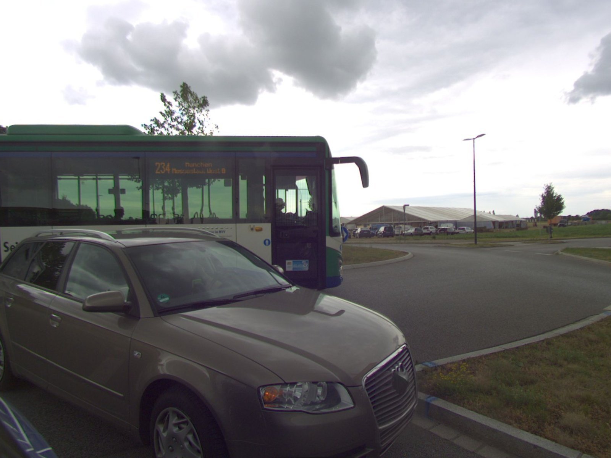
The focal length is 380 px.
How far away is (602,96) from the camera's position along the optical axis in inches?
128

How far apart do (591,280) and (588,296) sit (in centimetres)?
268

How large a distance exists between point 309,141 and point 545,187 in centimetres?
4432

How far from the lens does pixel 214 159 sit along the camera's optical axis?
656 cm

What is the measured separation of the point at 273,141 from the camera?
6.62 meters

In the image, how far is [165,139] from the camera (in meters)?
6.55

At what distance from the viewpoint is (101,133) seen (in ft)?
22.2

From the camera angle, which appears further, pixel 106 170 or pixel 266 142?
pixel 106 170

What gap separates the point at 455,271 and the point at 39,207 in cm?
1078

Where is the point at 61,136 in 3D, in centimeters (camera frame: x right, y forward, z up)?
(-413, 656, 153)

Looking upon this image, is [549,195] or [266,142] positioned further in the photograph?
[549,195]

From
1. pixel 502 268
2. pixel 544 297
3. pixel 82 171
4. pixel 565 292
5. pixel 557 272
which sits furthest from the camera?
pixel 502 268

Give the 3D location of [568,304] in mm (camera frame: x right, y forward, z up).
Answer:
(4627, 6590, -1290)

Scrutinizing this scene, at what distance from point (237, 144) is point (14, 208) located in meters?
3.84

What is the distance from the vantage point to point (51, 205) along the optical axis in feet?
21.1

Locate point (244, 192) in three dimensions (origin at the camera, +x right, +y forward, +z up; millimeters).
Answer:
(-1042, 6591, 609)

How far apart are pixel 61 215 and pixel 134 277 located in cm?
315

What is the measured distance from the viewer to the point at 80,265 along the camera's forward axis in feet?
10.3

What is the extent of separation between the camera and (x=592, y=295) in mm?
7399

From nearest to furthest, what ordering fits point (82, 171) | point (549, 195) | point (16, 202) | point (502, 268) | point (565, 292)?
point (16, 202), point (565, 292), point (82, 171), point (502, 268), point (549, 195)

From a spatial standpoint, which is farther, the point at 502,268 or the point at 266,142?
the point at 502,268

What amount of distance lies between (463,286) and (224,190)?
5707 millimetres

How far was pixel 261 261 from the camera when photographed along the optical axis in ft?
11.7
